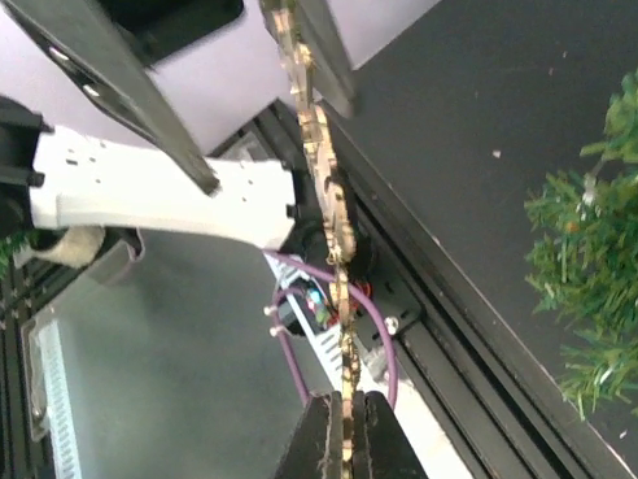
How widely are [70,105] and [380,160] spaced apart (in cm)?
40.0

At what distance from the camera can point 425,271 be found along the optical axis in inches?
20.47

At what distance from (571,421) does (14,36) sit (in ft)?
2.234

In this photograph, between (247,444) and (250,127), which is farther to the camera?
(250,127)

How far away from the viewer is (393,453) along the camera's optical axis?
0.222 feet

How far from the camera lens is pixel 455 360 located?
47.2 cm

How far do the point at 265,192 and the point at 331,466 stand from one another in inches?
14.47

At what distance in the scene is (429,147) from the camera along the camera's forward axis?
0.586 metres

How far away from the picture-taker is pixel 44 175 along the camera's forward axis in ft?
1.184

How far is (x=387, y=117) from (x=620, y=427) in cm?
42.1

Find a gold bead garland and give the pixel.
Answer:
(335, 208)

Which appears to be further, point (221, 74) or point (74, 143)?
point (221, 74)

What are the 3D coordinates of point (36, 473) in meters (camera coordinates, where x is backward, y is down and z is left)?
(-0.629, 0.289, 0.349)

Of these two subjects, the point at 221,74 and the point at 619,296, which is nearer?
the point at 619,296

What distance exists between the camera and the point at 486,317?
0.473 meters

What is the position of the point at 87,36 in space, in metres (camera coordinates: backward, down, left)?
(-0.143, -0.057, 0.065)

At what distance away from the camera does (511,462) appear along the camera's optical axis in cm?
40.8

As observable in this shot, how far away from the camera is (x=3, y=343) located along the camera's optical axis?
32.33 inches
